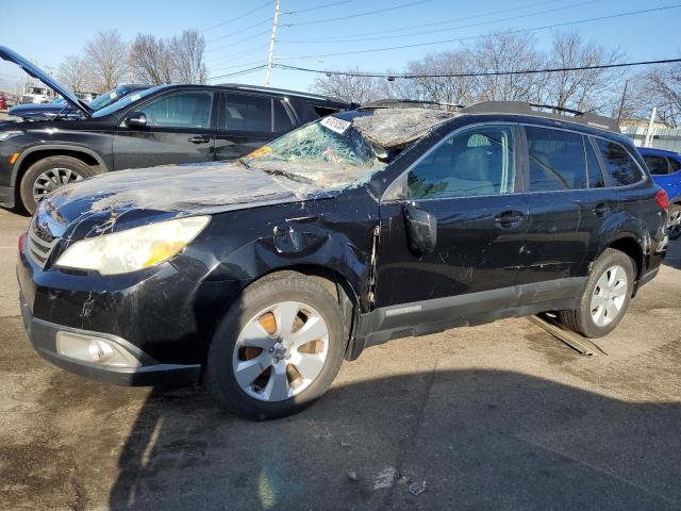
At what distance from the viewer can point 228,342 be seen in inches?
104

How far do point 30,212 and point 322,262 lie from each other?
17.9 feet

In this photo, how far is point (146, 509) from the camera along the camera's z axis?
2.19 metres

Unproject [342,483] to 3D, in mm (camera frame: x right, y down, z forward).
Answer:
(7, 1014, 2467)

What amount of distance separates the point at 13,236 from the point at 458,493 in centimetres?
577

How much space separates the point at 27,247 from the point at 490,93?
1889 inches

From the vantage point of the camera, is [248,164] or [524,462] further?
[248,164]

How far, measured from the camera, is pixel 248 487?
238 cm

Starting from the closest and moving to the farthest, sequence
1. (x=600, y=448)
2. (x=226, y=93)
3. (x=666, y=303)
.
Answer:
(x=600, y=448)
(x=666, y=303)
(x=226, y=93)

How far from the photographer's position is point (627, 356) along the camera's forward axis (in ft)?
14.2

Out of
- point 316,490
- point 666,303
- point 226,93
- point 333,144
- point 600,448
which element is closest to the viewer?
point 316,490

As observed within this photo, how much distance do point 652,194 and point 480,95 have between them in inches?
1794

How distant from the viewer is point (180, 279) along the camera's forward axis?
2514mm

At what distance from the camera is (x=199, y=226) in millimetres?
2584

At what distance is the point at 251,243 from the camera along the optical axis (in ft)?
8.69

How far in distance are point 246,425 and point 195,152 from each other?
16.1ft

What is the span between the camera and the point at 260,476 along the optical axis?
2.46 meters

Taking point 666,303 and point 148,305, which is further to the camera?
point 666,303

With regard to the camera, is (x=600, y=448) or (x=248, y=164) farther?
(x=248, y=164)

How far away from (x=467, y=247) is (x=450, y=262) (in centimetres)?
15

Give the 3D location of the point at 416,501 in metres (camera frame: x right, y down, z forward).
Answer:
(0.33, 1.06, 2.39)

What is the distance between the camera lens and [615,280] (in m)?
4.62

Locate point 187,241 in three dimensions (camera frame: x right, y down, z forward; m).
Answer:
(-0.70, -0.07, 2.55)
